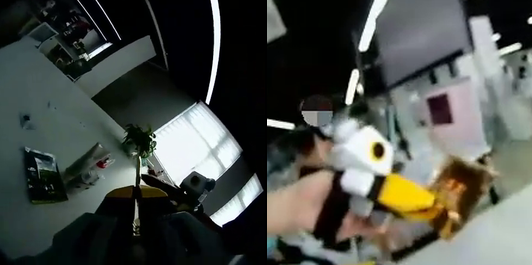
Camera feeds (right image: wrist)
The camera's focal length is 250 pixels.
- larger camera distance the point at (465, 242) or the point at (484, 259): the point at (465, 242)
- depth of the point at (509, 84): 155.6 in
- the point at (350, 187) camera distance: 9.5 in
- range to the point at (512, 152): 129.2 in
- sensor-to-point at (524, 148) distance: 126.3 in
